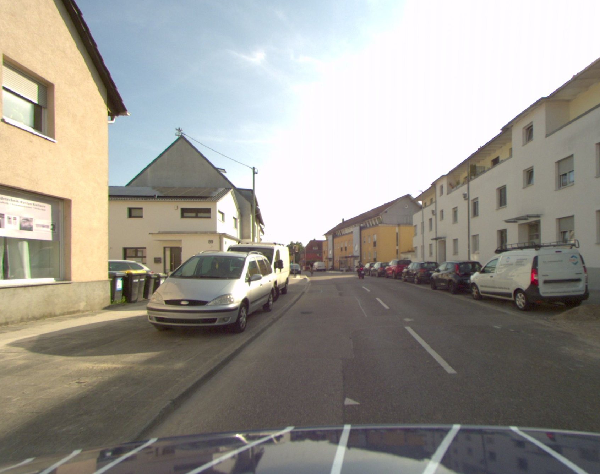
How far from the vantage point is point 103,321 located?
29.5ft

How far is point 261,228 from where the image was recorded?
45447mm

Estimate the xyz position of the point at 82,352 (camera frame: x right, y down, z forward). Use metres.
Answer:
(-3.62, 2.01, 6.01)

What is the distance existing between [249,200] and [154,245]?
10.3 meters

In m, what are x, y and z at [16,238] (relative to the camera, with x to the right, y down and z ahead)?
(-6.13, 0.08, 8.24)

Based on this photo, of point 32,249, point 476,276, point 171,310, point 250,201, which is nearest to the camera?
point 171,310

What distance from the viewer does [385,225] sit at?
51458mm

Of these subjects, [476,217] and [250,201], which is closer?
[476,217]

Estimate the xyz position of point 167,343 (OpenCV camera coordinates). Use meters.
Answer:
(-2.48, 2.09, 6.55)

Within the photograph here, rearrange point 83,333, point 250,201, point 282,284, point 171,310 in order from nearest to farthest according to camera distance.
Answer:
point 171,310 → point 83,333 → point 282,284 → point 250,201

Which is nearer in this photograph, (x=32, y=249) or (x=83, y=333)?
(x=83, y=333)

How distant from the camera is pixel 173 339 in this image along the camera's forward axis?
22.5ft

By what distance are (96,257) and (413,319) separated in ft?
29.8

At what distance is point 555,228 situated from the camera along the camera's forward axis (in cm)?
1391

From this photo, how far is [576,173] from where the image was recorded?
502 inches

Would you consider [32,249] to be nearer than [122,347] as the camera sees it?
No

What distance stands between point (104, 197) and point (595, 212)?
17664 mm

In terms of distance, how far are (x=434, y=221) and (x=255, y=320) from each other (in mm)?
27831

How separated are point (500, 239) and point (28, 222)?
72.1 feet

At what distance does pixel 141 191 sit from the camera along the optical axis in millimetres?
25262

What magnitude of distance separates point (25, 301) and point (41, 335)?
1133 millimetres

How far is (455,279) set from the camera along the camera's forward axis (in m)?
12.8

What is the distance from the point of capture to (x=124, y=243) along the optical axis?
22.6 metres
